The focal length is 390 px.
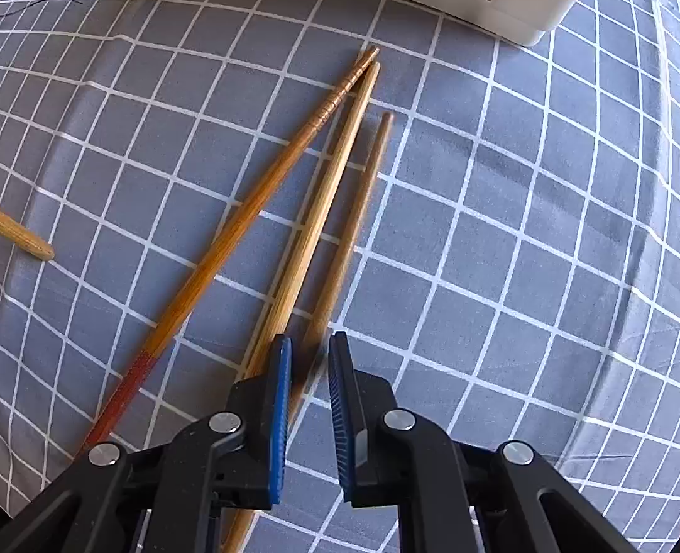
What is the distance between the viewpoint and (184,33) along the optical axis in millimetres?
139

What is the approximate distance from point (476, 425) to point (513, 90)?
0.430 ft

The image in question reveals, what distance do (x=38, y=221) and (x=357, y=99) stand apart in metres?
0.15

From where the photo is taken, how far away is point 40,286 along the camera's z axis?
13.7 cm

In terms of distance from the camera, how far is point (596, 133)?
13.2 cm

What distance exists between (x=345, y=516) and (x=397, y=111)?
6.15 inches

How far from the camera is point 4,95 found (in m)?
0.14

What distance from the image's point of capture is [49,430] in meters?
0.14

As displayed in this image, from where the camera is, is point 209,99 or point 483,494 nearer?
point 483,494

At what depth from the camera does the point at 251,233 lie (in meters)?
0.14

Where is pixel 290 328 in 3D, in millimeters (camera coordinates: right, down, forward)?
(-17, 18, 134)

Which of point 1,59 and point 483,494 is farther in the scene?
point 1,59

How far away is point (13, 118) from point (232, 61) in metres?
0.13

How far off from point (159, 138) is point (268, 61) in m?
0.05

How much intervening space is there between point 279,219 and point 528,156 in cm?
9.9

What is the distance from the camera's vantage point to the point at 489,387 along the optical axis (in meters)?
0.13

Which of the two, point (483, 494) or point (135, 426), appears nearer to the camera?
point (483, 494)

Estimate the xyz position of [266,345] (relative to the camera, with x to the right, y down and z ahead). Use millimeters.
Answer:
(-25, 24, 131)

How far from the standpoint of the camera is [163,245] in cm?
13.6

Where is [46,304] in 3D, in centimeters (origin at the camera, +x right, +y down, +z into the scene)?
(-13.1, 1.5, 13.7)

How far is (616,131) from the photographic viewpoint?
131 mm
